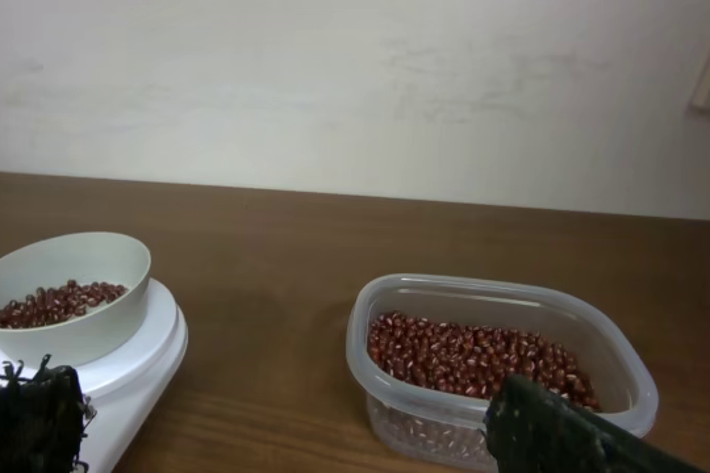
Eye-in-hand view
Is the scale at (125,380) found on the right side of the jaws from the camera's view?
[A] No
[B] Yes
A

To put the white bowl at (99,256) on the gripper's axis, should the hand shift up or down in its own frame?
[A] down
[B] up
A

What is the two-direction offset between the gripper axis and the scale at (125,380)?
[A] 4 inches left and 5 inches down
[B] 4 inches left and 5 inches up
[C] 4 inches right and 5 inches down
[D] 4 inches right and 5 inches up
A

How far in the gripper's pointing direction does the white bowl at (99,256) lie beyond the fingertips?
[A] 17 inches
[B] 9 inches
B

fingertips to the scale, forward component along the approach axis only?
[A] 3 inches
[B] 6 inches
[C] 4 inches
B

